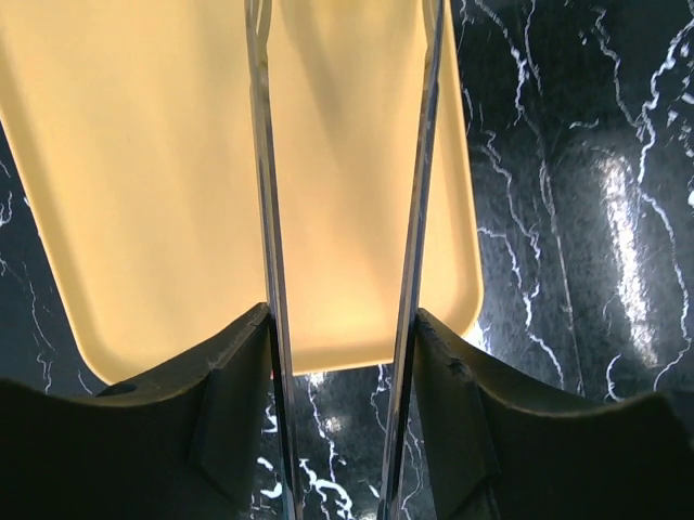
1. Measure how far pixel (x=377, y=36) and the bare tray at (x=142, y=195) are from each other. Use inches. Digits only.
5.7
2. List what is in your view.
A yellowish tray, a dark marbled surface, and my gripper fingers
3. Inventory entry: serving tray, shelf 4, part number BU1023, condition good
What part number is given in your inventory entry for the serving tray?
BU1023
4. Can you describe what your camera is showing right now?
I'm looking down at an empty, pale yellow-orange tray with rounded corners on a black, white-veined marble-like surface. My two gripper fingers reach over the tray, with dark parts on either side at the bottom, and light is glinting off the surface on the right.
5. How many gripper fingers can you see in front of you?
Two
